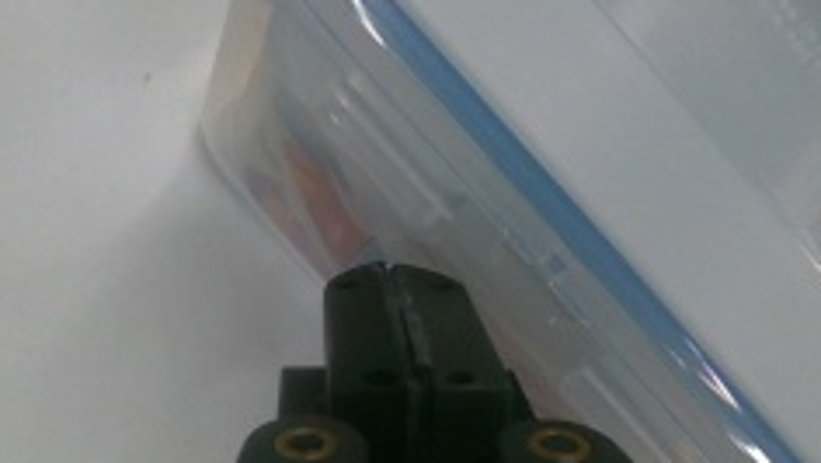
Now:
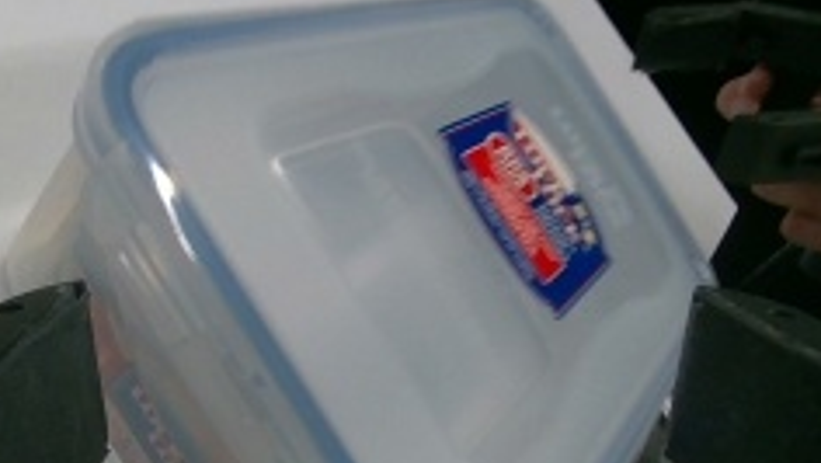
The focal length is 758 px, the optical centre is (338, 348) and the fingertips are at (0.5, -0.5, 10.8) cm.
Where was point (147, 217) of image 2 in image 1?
[354, 53]
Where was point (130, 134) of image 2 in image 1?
out of view
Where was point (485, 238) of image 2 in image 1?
out of view
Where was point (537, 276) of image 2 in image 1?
out of view
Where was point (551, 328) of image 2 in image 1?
out of view
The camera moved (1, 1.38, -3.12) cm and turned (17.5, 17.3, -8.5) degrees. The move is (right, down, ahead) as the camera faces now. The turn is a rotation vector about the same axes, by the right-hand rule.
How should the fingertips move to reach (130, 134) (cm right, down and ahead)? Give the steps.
Match in image 1: out of view, so can't triangulate
Depth ≈ 11.3 cm
Right of the camera = (x − centre x) × depth ÷ focal length = (130 − 338) × 11.3 ÷ 758 = -3.1 cm
Down from the camera = (y − centre y) × depth ÷ focal length = (134 − 348) × 11.3 ÷ 758 = -3.2 cm
From the fingertips = (right, down, depth) − fingertips = (-3.1, -3.2, 11.3) − (0.5, -0.5, 10.8) = (-3.6, -2.7, 0.5) cm
Between the fingers? no
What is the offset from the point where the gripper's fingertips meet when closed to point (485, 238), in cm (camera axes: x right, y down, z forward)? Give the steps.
Match in image 1: out of view, so can't triangulate
Depth ≈ 16.5 cm
Right of the camera = (x − centre x) × depth ÷ focal length = (485 − 338) × 16.5 ÷ 758 = 3.2 cm
Down from the camera = (y − centre y) × depth ÷ focal length = (238 − 348) × 16.5 ÷ 758 = -2.4 cm
From the fingertips = (right, down, depth) − fingertips = (3.2, -2.4, 16.5) − (0.5, -0.5, 10.8) = (2.7, -1.9, 5.7) cm
Between the fingers? no
